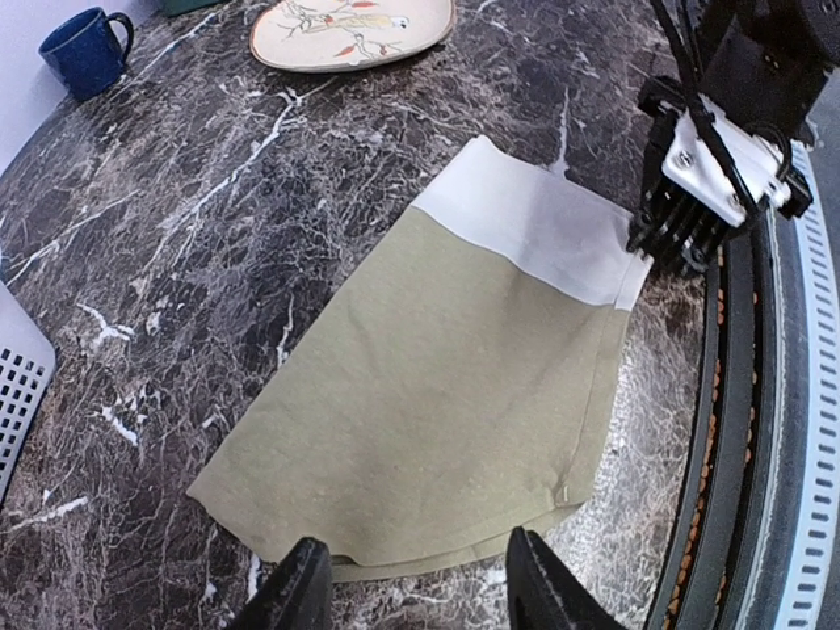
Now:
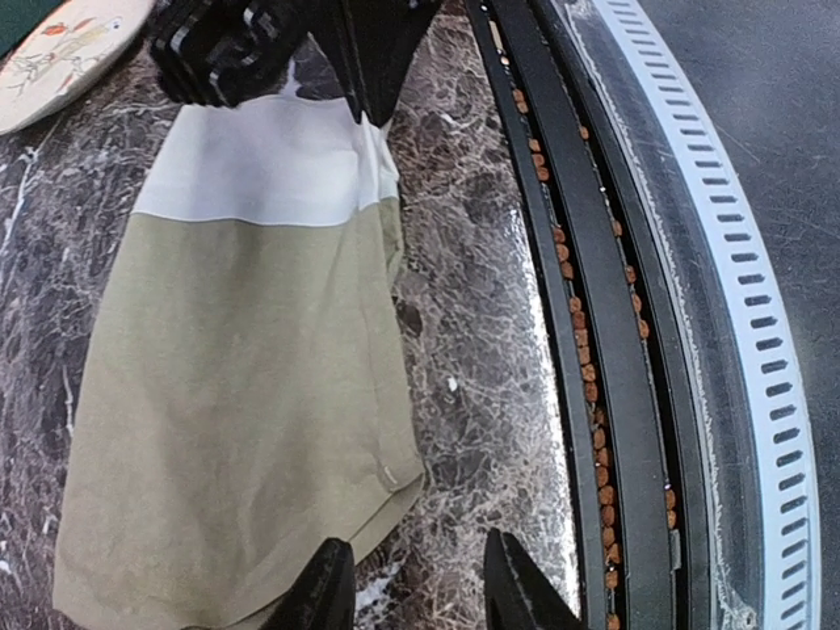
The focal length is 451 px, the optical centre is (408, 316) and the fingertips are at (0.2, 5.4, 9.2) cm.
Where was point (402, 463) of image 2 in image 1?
[581, 488]
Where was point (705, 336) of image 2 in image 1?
[785, 476]
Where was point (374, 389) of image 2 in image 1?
[581, 429]
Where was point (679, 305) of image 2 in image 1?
[776, 447]
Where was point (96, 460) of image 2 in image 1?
[306, 388]
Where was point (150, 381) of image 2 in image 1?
[390, 349]
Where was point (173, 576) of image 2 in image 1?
[336, 510]
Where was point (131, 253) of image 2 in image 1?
[405, 239]
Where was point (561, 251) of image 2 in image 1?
[715, 379]
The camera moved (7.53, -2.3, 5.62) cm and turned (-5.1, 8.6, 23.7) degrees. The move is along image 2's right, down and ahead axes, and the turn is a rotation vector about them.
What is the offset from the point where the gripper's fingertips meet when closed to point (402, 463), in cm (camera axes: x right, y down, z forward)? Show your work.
Match in image 1: (581, 488)
Lens distortion: too large to triangulate
Depth by eye ≈ 16.6 cm
Right of the camera ≈ -0.2 cm
Down from the camera ≈ 5.6 cm
From the fingertips = (right, down, depth) − fingertips = (-0.2, 5.6, 16.6) − (0.2, 5.4, 9.2) = (-0.4, 0.2, 7.4) cm
Between the fingers? no
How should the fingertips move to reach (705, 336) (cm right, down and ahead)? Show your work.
Match in image 1: (785, 476)
Lens distortion: too large to triangulate
Depth by eye ≈ 16.6 cm
Right of the camera ≈ 12.8 cm
Down from the camera ≈ 0.9 cm
From the fingertips = (right, down, depth) − fingertips = (12.8, 0.9, 16.6) − (0.2, 5.4, 9.2) = (12.6, -4.5, 7.4) cm
Between the fingers? no
